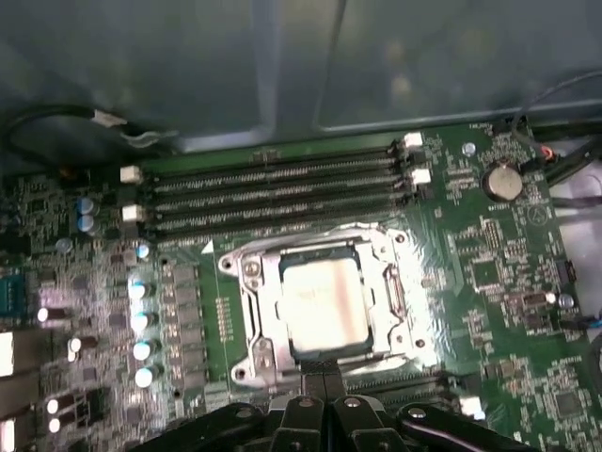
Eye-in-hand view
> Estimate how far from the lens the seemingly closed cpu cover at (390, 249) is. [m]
It's about 0.199 meters away.
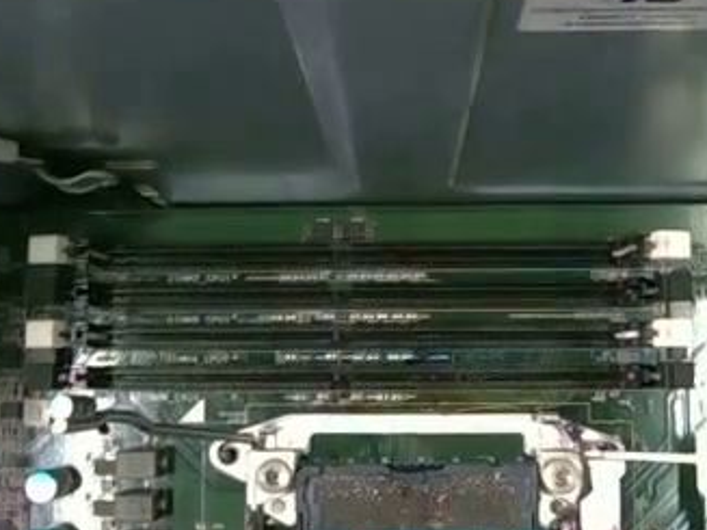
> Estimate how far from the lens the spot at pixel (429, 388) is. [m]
It's about 0.212 meters away.
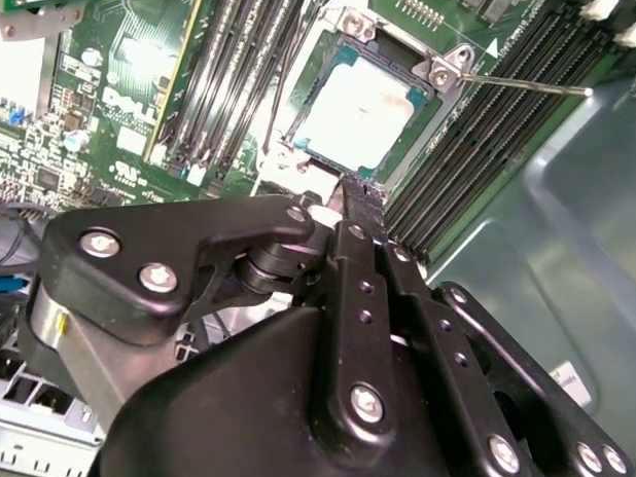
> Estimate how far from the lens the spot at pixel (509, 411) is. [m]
It's about 0.098 meters away.
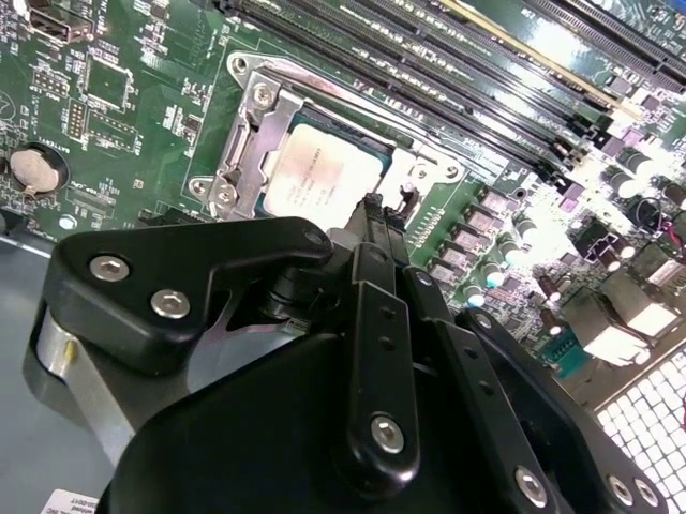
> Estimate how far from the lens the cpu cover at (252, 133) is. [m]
It's about 0.167 meters away.
